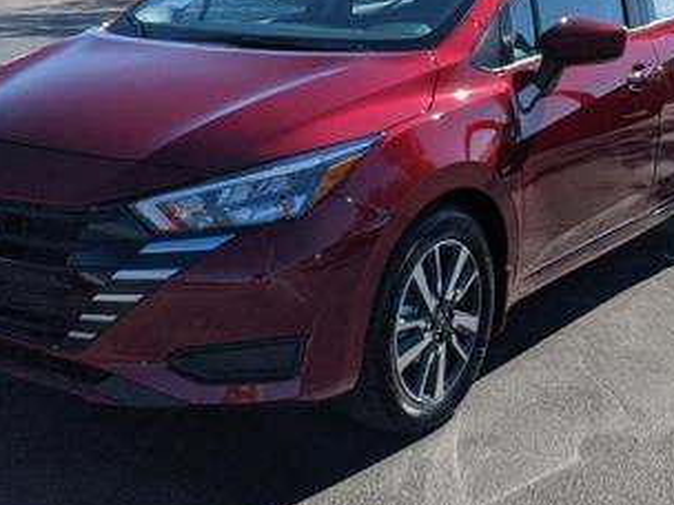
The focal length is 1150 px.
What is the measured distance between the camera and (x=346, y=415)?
12.7 feet

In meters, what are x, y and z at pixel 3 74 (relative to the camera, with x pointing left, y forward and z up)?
(1.19, 4.07, 0.64)

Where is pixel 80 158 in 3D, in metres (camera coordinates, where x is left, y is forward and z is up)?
(0.73, 3.28, 0.27)

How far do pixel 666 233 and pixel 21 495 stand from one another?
4.05 m

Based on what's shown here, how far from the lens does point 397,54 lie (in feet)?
12.4

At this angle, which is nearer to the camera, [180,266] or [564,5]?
[180,266]

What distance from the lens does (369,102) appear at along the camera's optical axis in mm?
3468

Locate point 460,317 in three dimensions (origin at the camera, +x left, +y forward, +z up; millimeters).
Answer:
(-414, 3889, -218)

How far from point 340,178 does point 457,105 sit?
624 mm

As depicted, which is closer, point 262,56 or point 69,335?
point 69,335

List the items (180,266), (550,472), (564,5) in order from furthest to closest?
(564,5) → (550,472) → (180,266)

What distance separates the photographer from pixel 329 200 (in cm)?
325

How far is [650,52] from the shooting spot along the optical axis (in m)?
4.91

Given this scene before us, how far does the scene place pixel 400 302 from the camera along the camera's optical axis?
356 centimetres

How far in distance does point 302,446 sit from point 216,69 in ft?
4.16

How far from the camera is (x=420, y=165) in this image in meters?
3.49

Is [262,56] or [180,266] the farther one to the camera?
[262,56]

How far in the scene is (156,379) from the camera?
320 centimetres

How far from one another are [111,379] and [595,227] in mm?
2228

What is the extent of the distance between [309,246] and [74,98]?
3.22 feet

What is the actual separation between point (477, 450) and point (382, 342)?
563mm

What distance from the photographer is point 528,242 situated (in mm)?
4152

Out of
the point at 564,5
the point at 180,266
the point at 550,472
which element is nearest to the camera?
the point at 180,266
